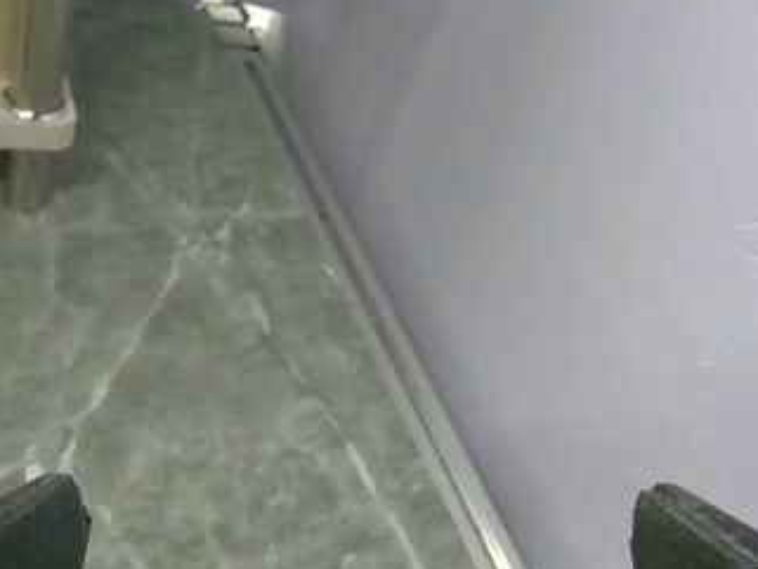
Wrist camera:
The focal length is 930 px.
Robot, how far forward along the tool axis is the metal rail at (445, 489) from your fingertips, in millimeters? Number only.
188

I need to center on the metal rail at (445, 489). Shift left or right?
right

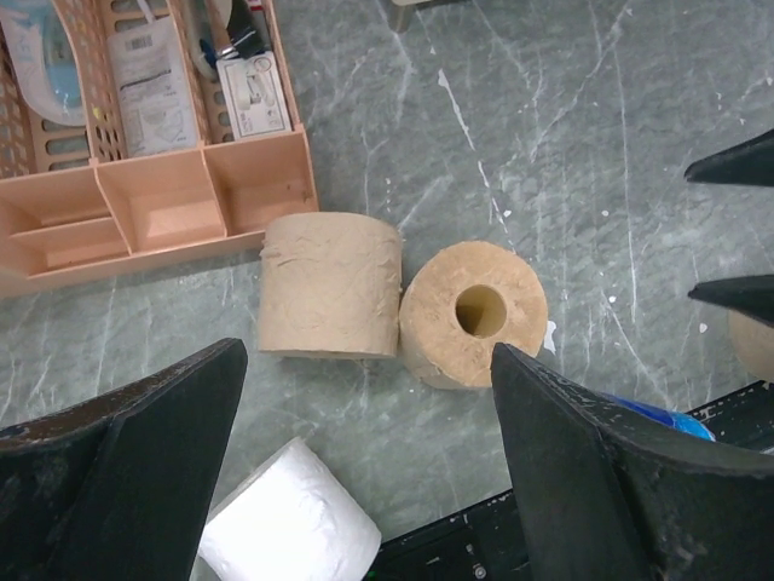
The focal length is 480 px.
Robot, how far forward along the tool axis is the upright tan roll from your fingertips, in millimeters? Number only.
165

I need to center on the upright tan roll. Shift left or right?
right

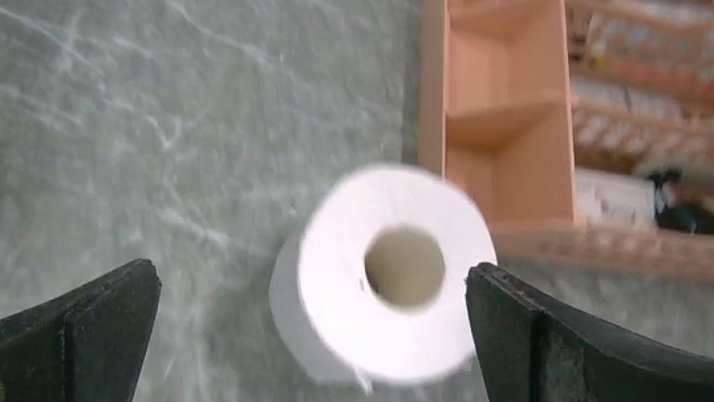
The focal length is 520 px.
Robot, how far forward along the tool axis is the orange file organizer at (482, 93) from your fingertips, in millimeters? Number only.
229

I need to center on the orange file organizer at (482, 93). Shift left or right?
right

